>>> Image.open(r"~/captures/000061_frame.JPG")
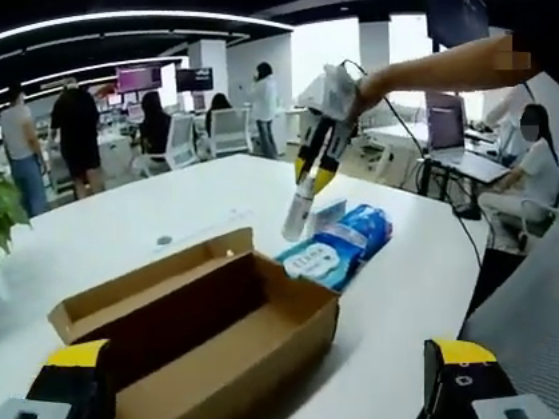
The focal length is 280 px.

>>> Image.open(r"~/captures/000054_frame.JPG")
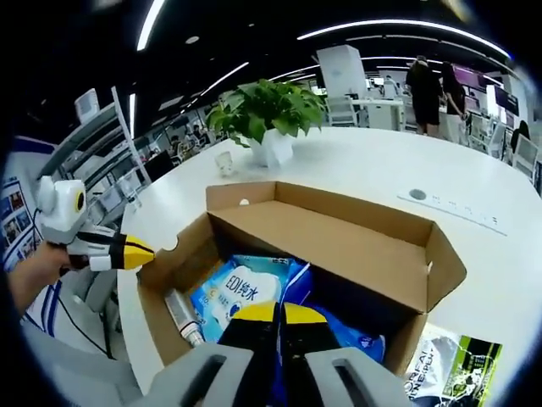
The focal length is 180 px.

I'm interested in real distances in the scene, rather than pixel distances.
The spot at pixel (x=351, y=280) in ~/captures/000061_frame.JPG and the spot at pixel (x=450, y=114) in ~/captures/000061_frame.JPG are 88.8cm apart.
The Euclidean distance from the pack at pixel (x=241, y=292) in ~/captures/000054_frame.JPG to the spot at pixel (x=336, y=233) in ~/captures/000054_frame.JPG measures 13.3cm.
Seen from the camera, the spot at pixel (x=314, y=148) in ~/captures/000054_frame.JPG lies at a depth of 65.3cm.
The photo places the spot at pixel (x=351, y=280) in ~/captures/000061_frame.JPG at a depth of 47.9cm.
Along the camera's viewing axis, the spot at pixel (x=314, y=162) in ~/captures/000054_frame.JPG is 54.3cm out.
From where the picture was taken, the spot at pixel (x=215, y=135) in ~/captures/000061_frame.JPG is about 304.6cm away.
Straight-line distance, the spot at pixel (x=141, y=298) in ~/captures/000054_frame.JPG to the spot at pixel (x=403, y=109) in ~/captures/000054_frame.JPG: 326.3cm.
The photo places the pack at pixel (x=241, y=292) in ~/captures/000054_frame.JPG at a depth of 14.9cm.
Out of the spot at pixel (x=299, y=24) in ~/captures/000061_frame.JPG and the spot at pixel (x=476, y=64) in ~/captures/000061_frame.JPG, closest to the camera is the spot at pixel (x=476, y=64) in ~/captures/000061_frame.JPG.
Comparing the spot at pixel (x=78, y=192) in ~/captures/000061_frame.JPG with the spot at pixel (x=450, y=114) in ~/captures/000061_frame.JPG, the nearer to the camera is the spot at pixel (x=450, y=114) in ~/captures/000061_frame.JPG.
